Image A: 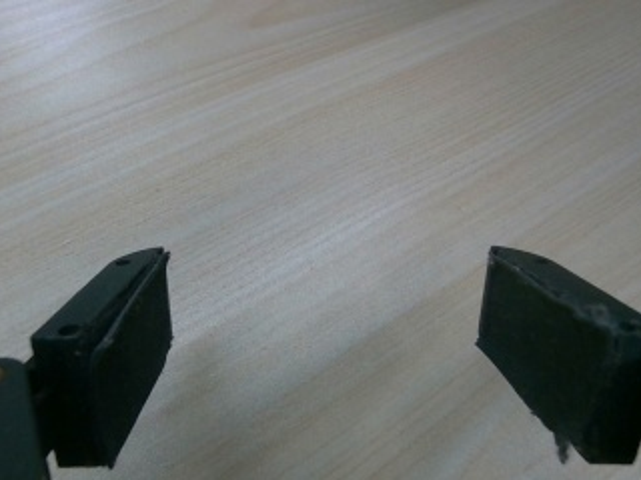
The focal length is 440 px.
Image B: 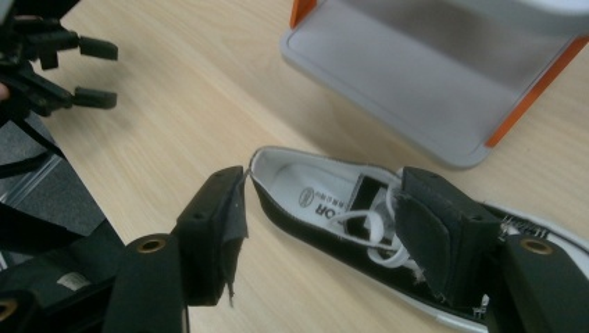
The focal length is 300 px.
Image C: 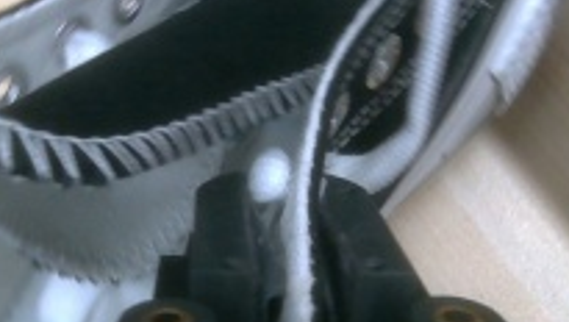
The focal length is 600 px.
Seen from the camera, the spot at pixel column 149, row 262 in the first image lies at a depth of 8.3 centimeters.
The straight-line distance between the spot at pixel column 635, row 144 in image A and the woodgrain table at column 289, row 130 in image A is 13.8 centimeters.
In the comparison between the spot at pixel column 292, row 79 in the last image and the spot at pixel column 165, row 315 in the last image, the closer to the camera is the spot at pixel column 165, row 315 in the last image.
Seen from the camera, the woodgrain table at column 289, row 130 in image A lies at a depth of 16.0 centimeters.
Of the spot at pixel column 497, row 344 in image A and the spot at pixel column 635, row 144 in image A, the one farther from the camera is the spot at pixel column 635, row 144 in image A.
